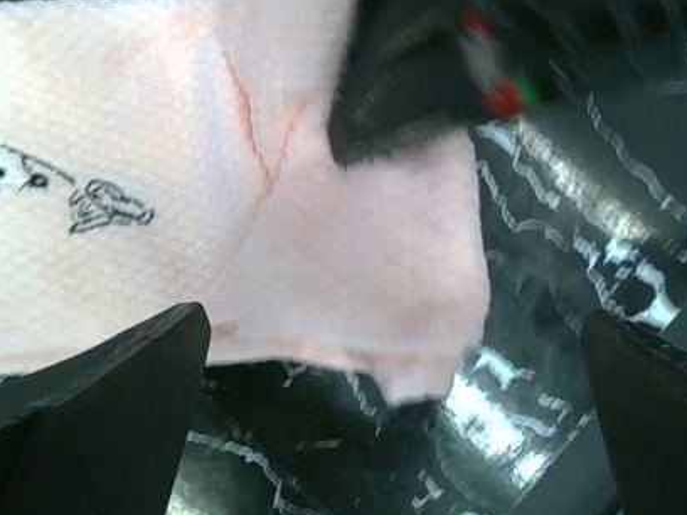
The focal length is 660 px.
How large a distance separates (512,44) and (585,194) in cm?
14.5

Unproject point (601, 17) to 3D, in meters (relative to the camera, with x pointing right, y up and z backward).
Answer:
(0.050, 0.046, -0.121)

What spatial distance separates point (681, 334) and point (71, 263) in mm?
226

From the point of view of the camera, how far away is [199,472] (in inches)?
8.98

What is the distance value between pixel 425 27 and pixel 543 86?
0.139 feet

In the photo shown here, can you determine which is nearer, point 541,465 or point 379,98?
point 379,98

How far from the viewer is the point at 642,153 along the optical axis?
0.248 metres

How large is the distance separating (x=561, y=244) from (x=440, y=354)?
74 millimetres

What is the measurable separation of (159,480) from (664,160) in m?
0.218

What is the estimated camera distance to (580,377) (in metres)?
0.239

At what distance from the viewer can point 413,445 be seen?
23.3 cm

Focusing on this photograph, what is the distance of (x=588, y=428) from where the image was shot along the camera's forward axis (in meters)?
0.240

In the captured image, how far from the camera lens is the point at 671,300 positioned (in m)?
0.244

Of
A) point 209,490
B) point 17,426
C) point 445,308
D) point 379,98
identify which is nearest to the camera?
point 17,426

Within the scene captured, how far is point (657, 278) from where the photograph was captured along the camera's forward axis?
9.62 inches

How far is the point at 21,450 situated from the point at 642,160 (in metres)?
0.235

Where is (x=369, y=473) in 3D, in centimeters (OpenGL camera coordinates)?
(1.0, -7.6, -23.2)

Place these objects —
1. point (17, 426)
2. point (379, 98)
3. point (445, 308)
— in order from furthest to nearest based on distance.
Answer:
point (445, 308)
point (379, 98)
point (17, 426)

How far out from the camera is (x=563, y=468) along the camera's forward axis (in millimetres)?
238

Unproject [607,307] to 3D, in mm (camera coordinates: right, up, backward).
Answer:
(100, -19, -242)

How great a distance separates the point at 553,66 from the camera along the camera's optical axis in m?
0.119

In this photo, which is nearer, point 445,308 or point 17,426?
point 17,426

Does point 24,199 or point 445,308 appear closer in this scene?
point 445,308
